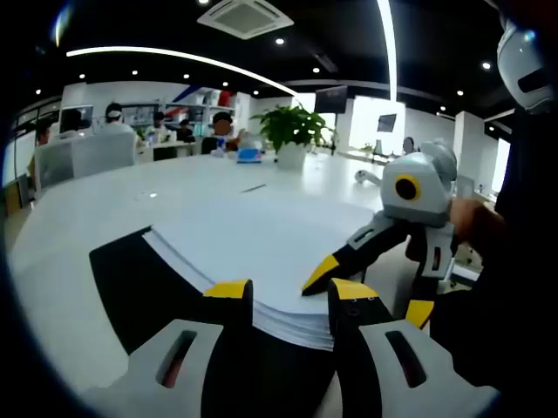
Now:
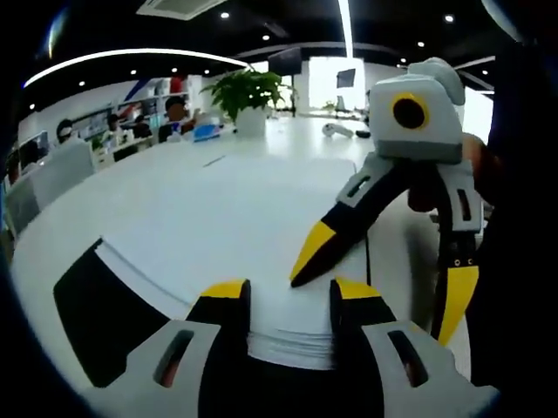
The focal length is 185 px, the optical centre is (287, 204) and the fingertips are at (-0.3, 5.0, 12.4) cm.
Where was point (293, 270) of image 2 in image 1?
[304, 285]
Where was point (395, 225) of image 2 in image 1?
[393, 266]
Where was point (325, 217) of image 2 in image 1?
[335, 253]
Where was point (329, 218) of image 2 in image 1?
[337, 254]
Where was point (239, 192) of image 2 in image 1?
[274, 219]
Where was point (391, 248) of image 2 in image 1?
[384, 283]
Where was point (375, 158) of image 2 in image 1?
[381, 216]
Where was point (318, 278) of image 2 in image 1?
[322, 293]
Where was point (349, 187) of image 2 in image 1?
[356, 235]
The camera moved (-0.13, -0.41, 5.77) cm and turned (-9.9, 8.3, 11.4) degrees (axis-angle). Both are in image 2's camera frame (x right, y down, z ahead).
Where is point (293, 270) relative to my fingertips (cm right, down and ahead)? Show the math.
In image 1: (304, 285)
Lens distortion: too large to triangulate
Depth by eye ≈ 12.5 cm
Right of the camera ≈ 0.4 cm
Down from the camera ≈ 4.7 cm
From the fingertips = (right, down, depth) − fingertips = (0.4, 4.7, 12.5) − (-0.3, 5.0, 12.4) = (0.7, -0.3, 0.1) cm
Would the fingertips close on that exact spot? yes
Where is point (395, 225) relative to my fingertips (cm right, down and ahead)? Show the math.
In image 1: (393, 266)
Lens distortion: too large to triangulate
Depth by eye ≈ 18.4 cm
Right of the camera ≈ 12.3 cm
Down from the camera ≈ 2.4 cm
From the fingertips = (right, down, depth) − fingertips = (12.3, 2.4, 18.4) − (-0.3, 5.0, 12.4) = (12.6, -2.6, 6.0) cm
Would the fingertips close on that exact spot? no
